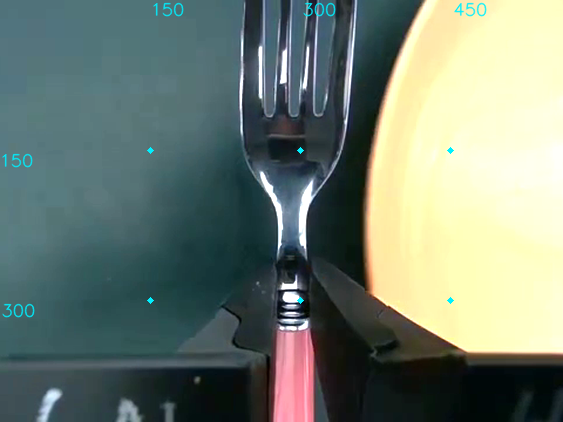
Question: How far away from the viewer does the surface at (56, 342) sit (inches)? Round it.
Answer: 5 inches

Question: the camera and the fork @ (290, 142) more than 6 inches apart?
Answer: no

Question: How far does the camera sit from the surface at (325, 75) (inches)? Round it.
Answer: 5 inches

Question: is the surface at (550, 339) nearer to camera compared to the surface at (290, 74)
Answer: no

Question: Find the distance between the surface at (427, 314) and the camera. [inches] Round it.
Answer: 5 inches

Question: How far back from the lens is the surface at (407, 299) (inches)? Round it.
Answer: 5 inches

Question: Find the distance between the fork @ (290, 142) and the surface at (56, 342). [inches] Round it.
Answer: 4 inches

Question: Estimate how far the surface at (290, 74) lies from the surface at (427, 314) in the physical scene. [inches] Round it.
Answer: 4 inches

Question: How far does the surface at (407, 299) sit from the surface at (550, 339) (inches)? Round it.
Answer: 3 inches

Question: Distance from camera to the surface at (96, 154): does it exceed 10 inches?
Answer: no

